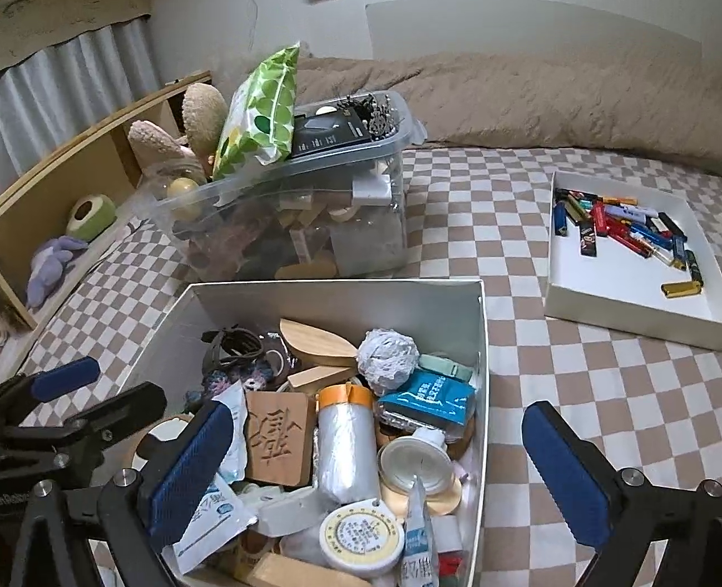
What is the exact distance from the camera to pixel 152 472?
6.7cm

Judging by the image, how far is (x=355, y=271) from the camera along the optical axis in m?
0.486

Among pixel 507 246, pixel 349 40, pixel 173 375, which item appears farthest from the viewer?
pixel 349 40

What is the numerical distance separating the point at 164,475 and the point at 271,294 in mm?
270

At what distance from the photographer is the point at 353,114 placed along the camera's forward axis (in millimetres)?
389

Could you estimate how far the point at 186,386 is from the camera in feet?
1.097

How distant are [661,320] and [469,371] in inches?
9.54

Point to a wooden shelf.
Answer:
[69,173]

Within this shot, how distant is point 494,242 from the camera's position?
467 millimetres

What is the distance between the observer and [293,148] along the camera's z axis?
0.353 meters

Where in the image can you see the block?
(278, 437)

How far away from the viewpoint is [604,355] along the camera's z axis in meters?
0.299

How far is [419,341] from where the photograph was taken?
0.319m

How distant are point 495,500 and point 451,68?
0.944m

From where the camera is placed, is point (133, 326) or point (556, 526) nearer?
point (556, 526)

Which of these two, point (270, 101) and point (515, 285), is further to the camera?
point (515, 285)

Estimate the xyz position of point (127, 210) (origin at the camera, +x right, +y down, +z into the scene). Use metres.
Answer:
(-0.692, -0.251, 0.825)

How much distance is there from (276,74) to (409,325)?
1.036 ft

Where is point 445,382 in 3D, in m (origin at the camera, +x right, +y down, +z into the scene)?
(0.068, 0.071, 0.264)
